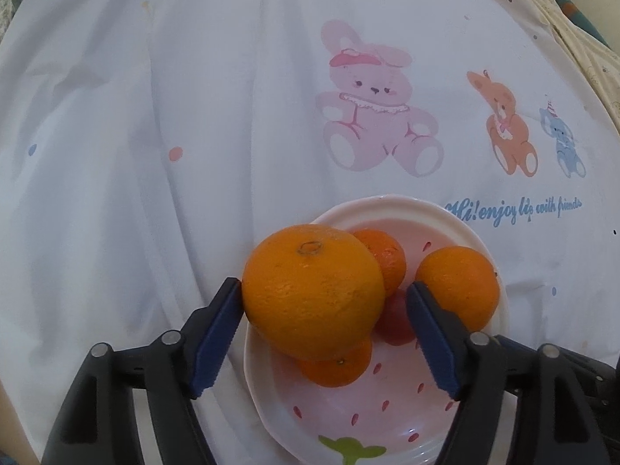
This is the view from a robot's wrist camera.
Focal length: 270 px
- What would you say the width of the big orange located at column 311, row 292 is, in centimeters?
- About 5.9 cm, judging by the image.
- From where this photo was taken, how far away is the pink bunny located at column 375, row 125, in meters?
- About 0.205 m from the camera.
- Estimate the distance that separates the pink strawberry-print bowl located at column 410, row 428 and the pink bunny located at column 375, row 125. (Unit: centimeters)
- Approximately 23.7 cm.
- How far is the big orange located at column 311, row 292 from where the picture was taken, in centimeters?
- It's about 9.5 cm away.
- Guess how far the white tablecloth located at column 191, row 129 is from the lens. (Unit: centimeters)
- Around 15.6 cm.
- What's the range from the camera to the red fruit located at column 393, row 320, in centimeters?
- 15.2 cm, roughly.
